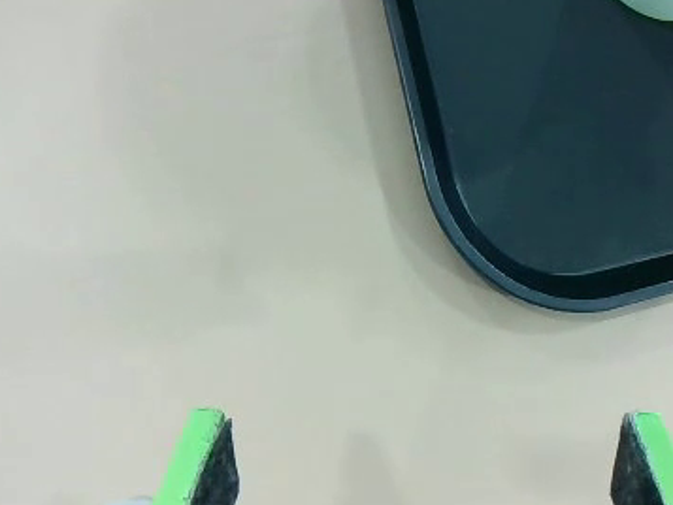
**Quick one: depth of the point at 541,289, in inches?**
Approximately 9.4 inches.

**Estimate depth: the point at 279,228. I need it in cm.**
Approximately 24.7 centimetres.

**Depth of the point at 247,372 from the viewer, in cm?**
Approximately 24.1 centimetres.

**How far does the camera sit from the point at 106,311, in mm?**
Approximately 239 millimetres.

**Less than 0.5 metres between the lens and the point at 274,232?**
Yes.

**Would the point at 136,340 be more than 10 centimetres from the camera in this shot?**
Yes.

